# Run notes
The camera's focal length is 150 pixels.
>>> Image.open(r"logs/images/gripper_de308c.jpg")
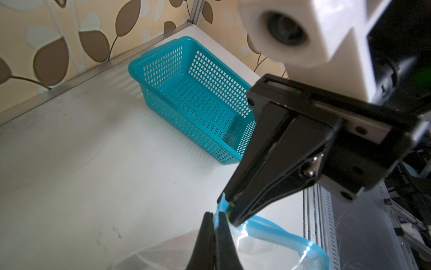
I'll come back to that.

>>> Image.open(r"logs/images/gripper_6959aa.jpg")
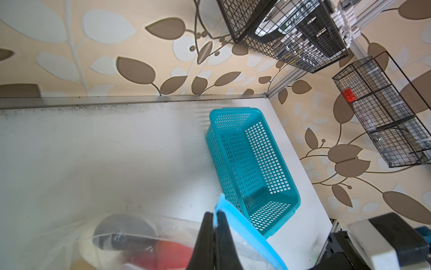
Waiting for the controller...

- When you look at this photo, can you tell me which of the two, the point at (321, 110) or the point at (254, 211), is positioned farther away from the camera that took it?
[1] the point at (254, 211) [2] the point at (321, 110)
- [2] the point at (321, 110)
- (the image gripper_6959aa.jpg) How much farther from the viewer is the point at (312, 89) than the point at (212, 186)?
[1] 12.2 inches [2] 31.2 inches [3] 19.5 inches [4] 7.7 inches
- [1] 12.2 inches
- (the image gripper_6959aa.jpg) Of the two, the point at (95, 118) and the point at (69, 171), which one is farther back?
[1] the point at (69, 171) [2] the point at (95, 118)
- [2] the point at (95, 118)
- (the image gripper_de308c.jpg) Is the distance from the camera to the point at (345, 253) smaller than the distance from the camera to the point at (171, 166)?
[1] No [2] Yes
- [1] No
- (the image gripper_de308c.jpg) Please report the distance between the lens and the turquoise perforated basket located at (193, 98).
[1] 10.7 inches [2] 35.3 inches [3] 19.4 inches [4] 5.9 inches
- [3] 19.4 inches
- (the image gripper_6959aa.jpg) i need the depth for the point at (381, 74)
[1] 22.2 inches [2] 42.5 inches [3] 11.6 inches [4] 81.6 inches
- [1] 22.2 inches
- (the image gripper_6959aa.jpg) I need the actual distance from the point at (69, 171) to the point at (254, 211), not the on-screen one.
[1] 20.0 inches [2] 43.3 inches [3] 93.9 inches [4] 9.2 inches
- [1] 20.0 inches
